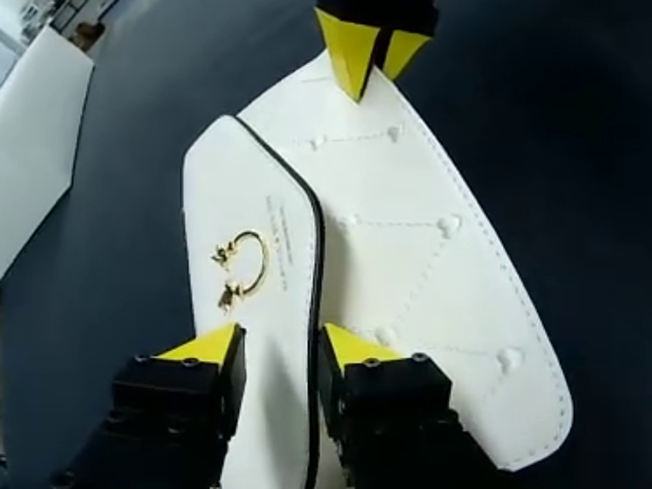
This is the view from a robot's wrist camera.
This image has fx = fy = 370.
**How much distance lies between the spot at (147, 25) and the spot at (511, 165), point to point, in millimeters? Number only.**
615

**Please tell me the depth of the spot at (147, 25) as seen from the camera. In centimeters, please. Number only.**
49.9

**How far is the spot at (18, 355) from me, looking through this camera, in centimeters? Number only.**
35.6

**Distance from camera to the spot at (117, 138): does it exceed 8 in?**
Yes

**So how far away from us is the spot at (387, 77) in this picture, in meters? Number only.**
0.155

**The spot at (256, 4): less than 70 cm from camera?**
Yes

